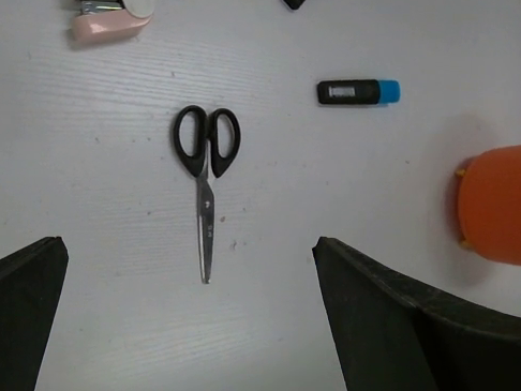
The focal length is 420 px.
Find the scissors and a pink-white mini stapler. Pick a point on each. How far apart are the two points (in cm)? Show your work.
Scissors: at (195, 162), depth ≈ 36.5 cm
Pink-white mini stapler: at (116, 11), depth ≈ 31.8 cm
Gap in the image plane ≈ 12.6 cm
Depth gap = 36.5 - 31.8 = 4.7 cm
Total distance = √(gap in the image plane² + depth gap²) = √(12.6² + 4.7²) = 13.4 cm
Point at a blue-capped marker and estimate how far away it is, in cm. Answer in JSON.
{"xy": [345, 92], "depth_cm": 43.0}
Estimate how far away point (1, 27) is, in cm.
30.5
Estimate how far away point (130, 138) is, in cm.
34.6
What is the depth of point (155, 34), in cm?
35.6
